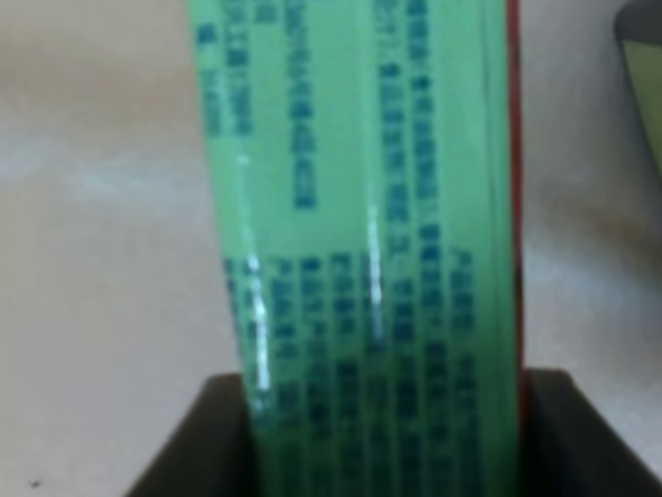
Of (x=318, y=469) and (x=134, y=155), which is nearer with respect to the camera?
(x=318, y=469)

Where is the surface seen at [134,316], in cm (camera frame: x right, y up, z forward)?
(-3.9, -1.4, 23.6)

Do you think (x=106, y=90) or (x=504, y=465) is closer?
(x=504, y=465)

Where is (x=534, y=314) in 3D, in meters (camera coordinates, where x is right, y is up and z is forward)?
(0.041, -0.013, 0.235)

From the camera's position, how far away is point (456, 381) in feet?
0.33

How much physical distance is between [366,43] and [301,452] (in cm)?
3.5

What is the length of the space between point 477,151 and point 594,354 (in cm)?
15.0

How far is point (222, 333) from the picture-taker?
236 millimetres

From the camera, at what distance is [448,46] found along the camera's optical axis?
0.09m

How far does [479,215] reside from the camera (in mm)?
96

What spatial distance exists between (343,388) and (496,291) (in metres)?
0.01

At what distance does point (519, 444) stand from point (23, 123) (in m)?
0.15

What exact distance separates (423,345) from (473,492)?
0.53 inches

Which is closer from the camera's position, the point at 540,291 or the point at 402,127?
the point at 402,127

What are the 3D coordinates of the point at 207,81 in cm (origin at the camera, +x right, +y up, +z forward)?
(-1.0, 1.4, 9.5)

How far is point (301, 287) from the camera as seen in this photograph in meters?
0.10

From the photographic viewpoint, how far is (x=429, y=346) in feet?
0.32

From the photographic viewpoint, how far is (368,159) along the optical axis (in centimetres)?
9.6

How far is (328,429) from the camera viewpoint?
100mm

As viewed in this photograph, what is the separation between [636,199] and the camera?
22.9 cm
